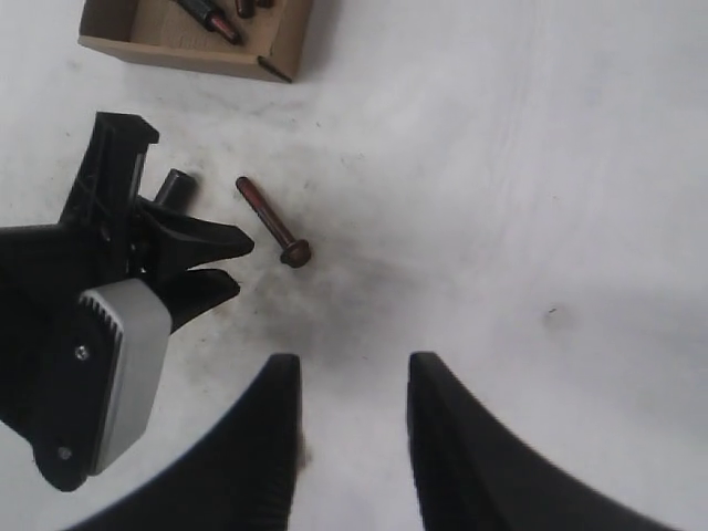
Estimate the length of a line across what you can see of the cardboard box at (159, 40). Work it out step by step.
True size: about 15.6 cm
Endpoints: (79, 40), (302, 40)
Apparent size = 302 - 79 = 223 px
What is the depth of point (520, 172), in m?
0.300
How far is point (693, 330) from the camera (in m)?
0.265
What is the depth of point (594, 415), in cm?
27.7
